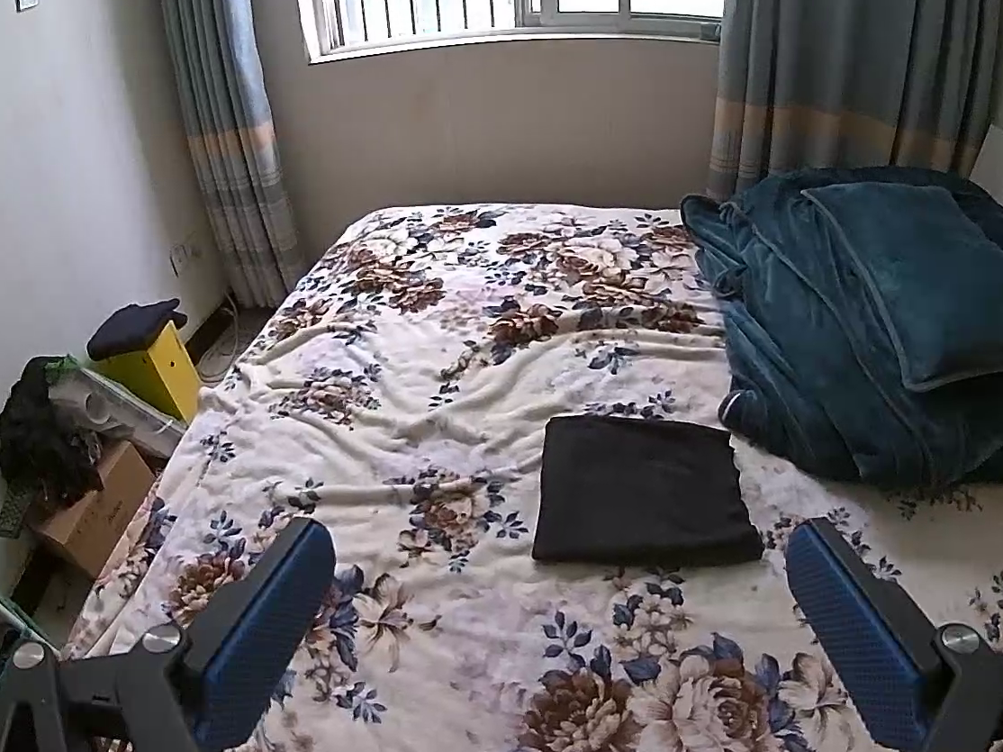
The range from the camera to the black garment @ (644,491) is 0.798m.
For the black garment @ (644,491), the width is 0.303m.
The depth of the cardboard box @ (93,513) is 1.127m.
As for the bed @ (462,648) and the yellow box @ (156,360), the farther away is the yellow box.
